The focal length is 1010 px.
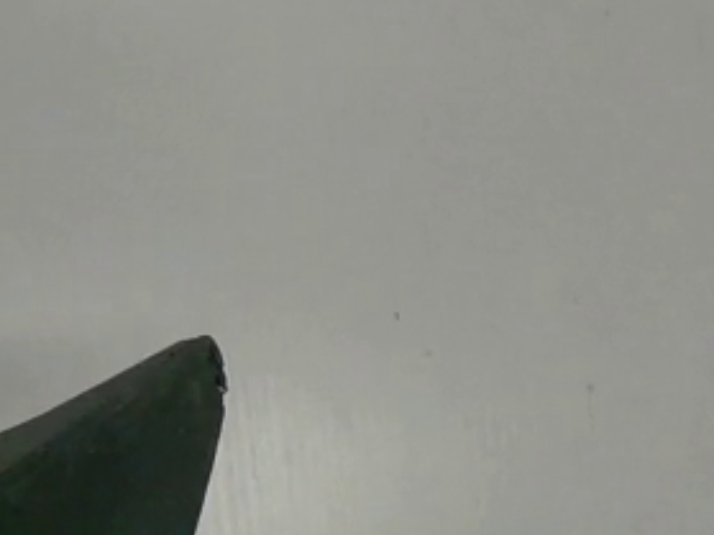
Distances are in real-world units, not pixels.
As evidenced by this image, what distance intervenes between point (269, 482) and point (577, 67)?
0.688ft

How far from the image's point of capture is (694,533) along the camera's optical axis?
40.5 cm

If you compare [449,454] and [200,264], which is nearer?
[200,264]

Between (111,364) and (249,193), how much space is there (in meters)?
0.069

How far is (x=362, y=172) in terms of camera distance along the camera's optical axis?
0.357 m

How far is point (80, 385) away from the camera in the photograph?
12.02 inches

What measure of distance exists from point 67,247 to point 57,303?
0.055 feet

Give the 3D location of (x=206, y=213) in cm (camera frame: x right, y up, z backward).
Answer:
(-4.6, 1.7, -32.9)

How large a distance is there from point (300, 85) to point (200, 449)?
0.728 ft

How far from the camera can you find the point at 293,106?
0.349 metres

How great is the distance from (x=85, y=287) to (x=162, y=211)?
0.108 ft

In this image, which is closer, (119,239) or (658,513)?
(119,239)

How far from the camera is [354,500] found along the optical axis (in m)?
0.339

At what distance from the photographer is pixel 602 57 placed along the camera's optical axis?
0.418 meters

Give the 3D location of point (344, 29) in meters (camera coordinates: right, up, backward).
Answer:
(-0.004, 0.085, -0.362)

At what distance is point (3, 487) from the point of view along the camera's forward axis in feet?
0.321

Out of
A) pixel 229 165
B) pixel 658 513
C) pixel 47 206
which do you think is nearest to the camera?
pixel 47 206

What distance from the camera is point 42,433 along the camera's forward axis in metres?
0.112

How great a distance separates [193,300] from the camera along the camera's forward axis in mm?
324

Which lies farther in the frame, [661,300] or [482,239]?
[661,300]

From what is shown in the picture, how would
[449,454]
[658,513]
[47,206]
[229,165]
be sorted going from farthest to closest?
[658,513]
[449,454]
[229,165]
[47,206]

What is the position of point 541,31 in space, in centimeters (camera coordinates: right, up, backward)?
(7.5, 9.7, -40.5)

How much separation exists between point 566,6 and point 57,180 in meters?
0.219
